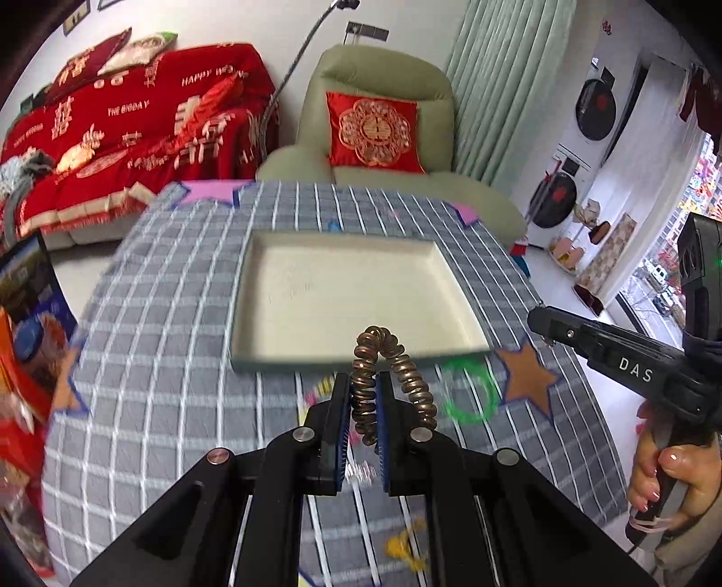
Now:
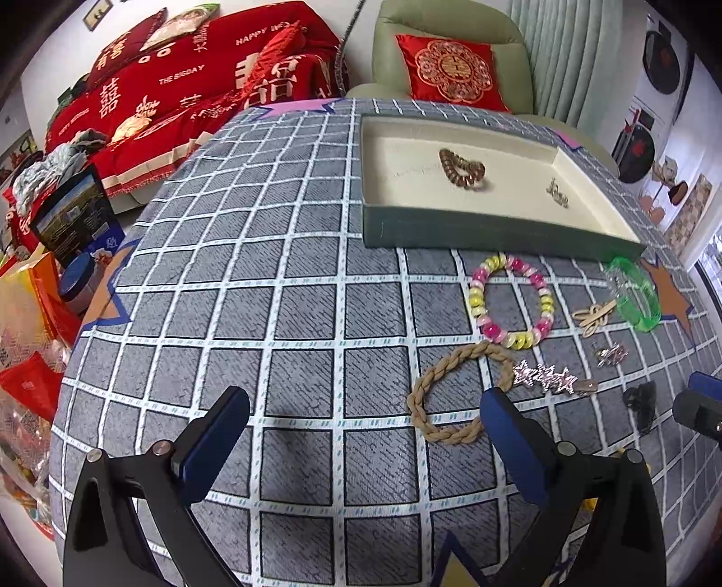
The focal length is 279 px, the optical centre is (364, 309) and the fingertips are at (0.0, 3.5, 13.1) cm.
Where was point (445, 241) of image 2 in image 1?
[290, 371]
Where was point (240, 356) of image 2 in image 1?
[165, 452]
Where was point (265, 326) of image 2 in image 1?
[177, 432]
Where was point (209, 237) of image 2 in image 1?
[136, 351]
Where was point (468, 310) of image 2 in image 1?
[299, 425]
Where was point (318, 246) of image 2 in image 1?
[207, 371]
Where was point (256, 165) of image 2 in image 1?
[167, 276]
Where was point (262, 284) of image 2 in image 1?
[173, 401]
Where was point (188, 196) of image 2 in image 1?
[118, 304]
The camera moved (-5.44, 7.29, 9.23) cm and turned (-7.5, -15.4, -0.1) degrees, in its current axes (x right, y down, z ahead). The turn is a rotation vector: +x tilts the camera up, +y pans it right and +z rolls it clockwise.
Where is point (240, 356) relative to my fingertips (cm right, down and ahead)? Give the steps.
Match in image 1: (165, 452)
Lens distortion: too large to triangulate
Depth: about 14.1 cm
Right of the camera: about -6.8 cm
Down from the camera: about 2.6 cm
From the fingertips = (right, down, depth) - fingertips = (-6.8, 2.6, 14.1) - (0.0, 3.5, 13.1) = (-6.8, -0.9, 1.0) cm
Is that point where the fingertips would close? no
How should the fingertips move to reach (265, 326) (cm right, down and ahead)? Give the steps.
Match in image 1: (177, 432)
Lens distortion: too large to triangulate
Depth: about 15.2 cm
Right of the camera: about -5.7 cm
Down from the camera: about 1.0 cm
From the fingertips = (right, down, depth) - fingertips = (-5.7, 1.0, 15.2) - (0.0, 3.5, 13.1) = (-5.7, -2.5, 2.1) cm
Is that point where the fingertips would close? no
